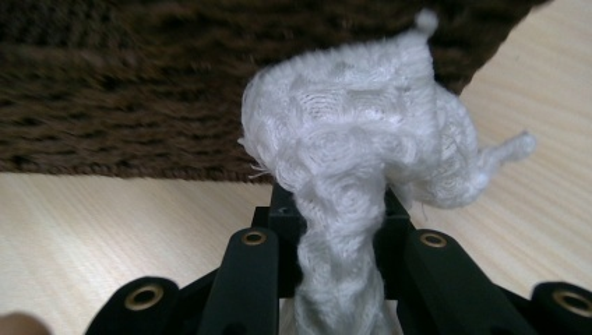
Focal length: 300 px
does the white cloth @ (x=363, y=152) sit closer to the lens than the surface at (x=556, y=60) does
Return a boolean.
True
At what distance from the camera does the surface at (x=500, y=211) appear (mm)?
144 mm.
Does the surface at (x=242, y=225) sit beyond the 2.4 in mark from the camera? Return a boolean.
True
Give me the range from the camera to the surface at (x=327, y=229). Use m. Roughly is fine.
0.07 m.
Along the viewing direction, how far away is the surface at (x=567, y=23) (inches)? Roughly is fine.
8 in.
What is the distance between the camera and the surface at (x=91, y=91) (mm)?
94 mm.
